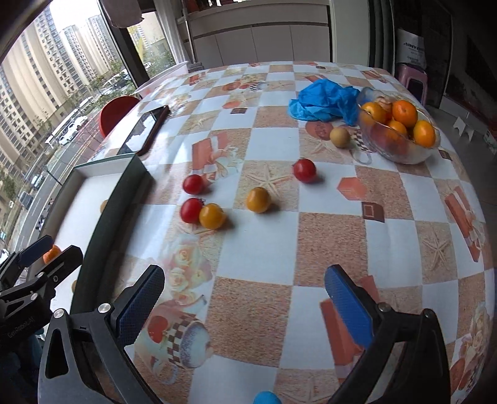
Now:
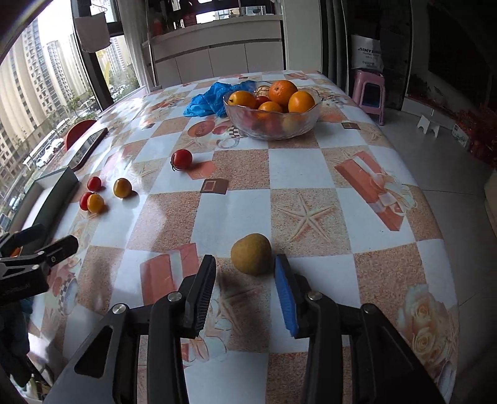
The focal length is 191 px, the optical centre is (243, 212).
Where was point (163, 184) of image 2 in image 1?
[314, 201]
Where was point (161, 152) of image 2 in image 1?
[285, 151]
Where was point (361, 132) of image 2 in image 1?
[453, 164]
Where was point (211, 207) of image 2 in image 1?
[379, 236]
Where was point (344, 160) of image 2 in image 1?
[448, 194]
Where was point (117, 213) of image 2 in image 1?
[254, 234]
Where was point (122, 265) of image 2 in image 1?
[293, 306]
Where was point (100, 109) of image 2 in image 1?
[132, 86]
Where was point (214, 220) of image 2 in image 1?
[384, 251]
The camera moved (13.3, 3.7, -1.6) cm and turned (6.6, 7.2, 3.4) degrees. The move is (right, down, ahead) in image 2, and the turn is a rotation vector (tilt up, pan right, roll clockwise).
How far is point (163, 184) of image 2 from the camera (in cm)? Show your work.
Match in image 1: (314, 201)
Lens distortion: too large to triangulate
Estimated depth ≈ 19.5 cm
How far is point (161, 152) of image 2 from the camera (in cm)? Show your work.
Match in image 1: (285, 151)
Lens distortion: too large to triangulate
Estimated depth ≈ 24.0 cm
